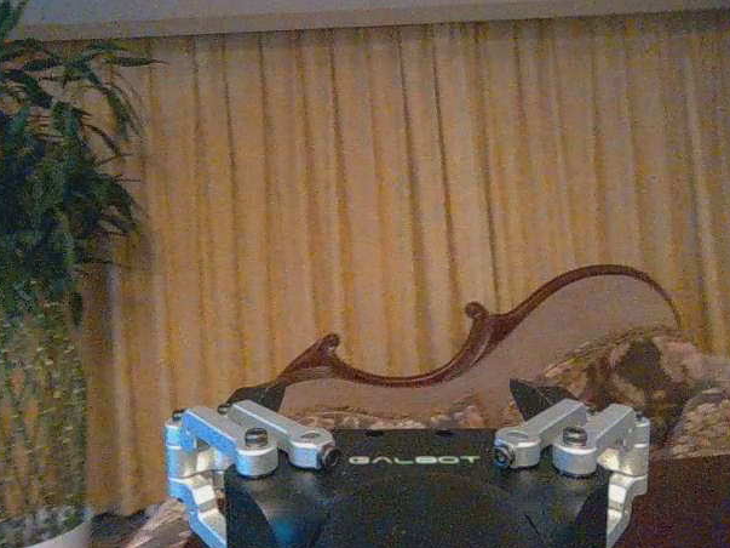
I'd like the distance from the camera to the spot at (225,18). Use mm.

2176 mm

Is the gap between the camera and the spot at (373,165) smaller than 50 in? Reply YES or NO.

NO

